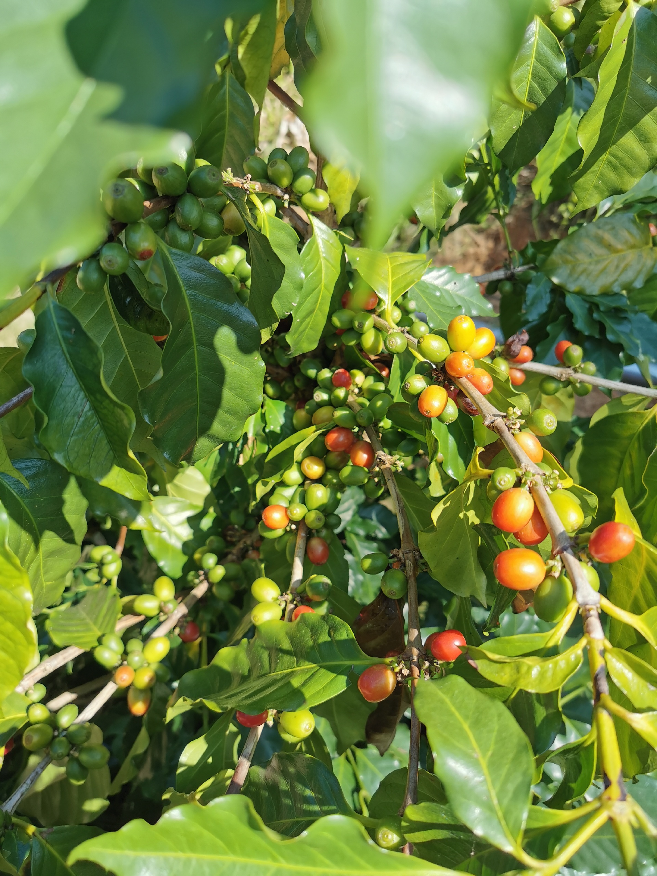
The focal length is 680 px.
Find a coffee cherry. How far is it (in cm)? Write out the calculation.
Location: (518, 568)
Endpoints: (493, 564), (544, 573)
Size in pixels = sqrt((544 - 493)^2 + (573 - 564)^2) = 52 px
Real size: about 1.5 cm
Depth = focal length * real size / size in pixels = 680 * 1.5 / 52 = 19.6 cm
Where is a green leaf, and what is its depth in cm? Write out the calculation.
Location: (202, 362)
Endpoints: (199, 458), (204, 260)
Size in pixels = sqrt((204 - 199)^2 + (458 - 260)^2) = 198 px
Real size: about 7.4 cm
Depth = focal length * real size / size in pixels = 680 * 7.4 / 198 = 25.4 cm
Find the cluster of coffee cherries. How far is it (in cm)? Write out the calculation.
Location: (63, 737)
Endpoints: (27, 692), (94, 768)
Size in pixels = sqrt((94 - 27)^2 + (768 - 692)^2) = 101 px
Real size: about 4.6 cm
Depth = focal length * real size / size in pixels = 680 * 4.6 / 101 = 31.0 cm
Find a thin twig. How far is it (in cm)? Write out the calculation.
Location: (244, 760)
Endpoints: (232, 793), (261, 723)
Size in pixels = sqrt((261 - 232)^2 + (793 - 723)^2) = 76 px
Real size: about 3.0 cm
Depth = focal length * real size / size in pixels = 680 * 3.0 / 76 = 26.8 cm
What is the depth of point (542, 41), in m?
0.283
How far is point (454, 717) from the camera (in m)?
0.194
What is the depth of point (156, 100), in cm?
11.7
